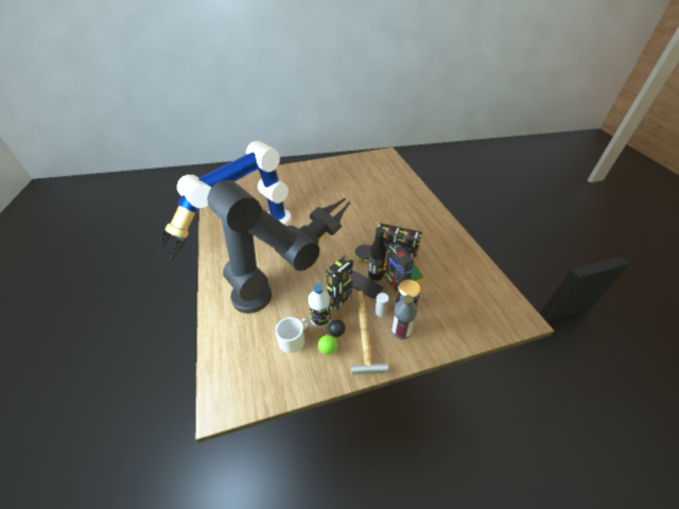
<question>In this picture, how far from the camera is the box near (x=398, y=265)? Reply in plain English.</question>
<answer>Approximately 1.13 meters.</answer>
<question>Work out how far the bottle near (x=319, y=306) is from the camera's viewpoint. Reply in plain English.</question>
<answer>Somewhere near 1.03 meters.</answer>
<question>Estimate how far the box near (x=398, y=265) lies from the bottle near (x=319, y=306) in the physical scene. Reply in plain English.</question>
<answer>roughly 0.31 meters</answer>
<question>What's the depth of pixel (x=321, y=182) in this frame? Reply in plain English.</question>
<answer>Close to 1.75 meters.</answer>
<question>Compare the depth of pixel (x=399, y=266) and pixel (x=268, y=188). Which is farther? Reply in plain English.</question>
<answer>Farther: pixel (x=268, y=188)</answer>
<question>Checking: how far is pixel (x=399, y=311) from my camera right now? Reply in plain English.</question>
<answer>It's about 1.00 meters away.</answer>
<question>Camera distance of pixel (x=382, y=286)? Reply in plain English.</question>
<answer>That's 1.23 meters.</answer>
